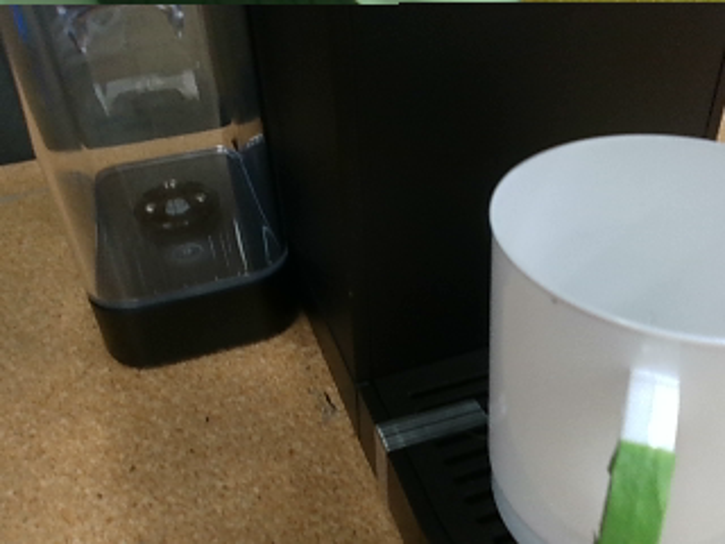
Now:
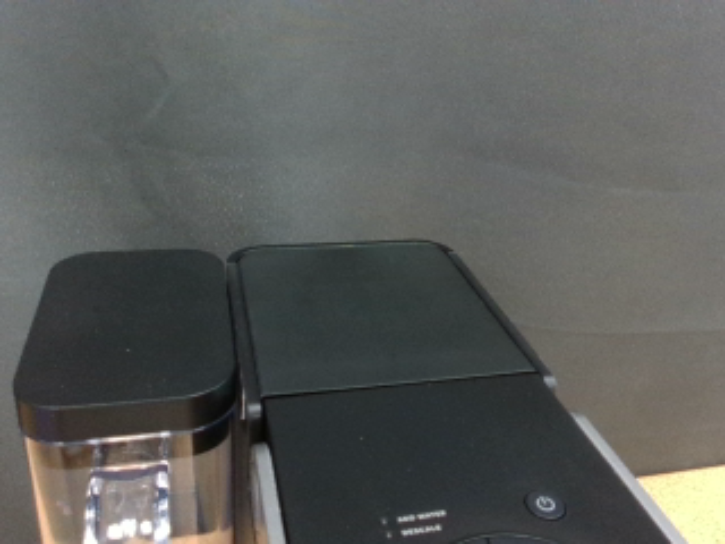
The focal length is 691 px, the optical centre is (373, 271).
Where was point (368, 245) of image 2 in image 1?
out of view
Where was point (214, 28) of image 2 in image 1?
out of view
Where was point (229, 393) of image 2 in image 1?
out of view
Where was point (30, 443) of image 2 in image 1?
out of view
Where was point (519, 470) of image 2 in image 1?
out of view
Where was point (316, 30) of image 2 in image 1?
out of view
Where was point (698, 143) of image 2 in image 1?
out of view
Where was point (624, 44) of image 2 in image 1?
out of view
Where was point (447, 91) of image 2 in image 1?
out of view
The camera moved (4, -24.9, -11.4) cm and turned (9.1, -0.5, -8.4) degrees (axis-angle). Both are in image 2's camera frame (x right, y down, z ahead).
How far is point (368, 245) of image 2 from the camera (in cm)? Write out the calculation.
In image 1: out of view, so can't triangulate
Estimated depth ≈ 36.9 cm
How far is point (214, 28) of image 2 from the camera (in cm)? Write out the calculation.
In image 1: out of view, so can't triangulate
Estimated depth ≈ 40.0 cm
